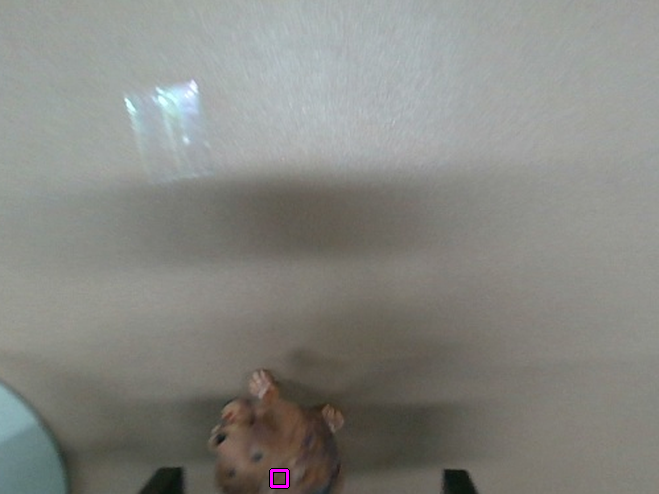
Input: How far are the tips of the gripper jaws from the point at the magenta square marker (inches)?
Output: ~1.5 inches
